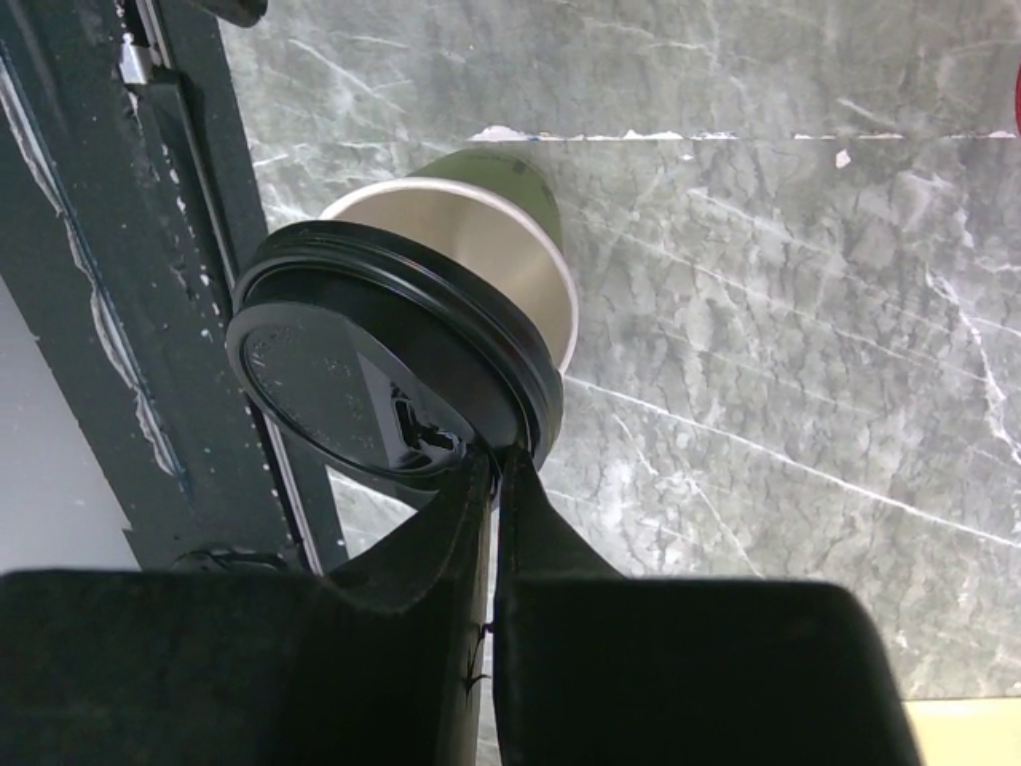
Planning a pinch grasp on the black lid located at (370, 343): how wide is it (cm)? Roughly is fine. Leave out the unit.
8
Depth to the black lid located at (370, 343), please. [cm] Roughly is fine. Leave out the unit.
13
